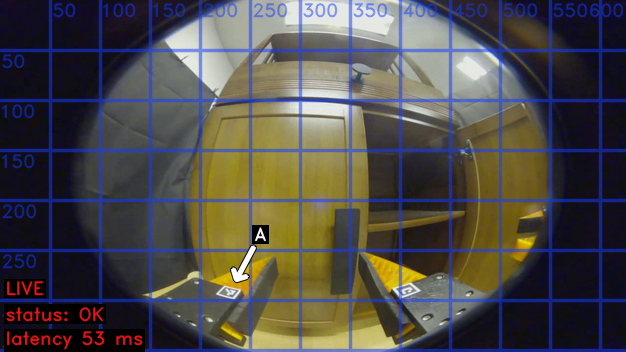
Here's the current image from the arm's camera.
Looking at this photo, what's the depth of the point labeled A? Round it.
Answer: 8 cm
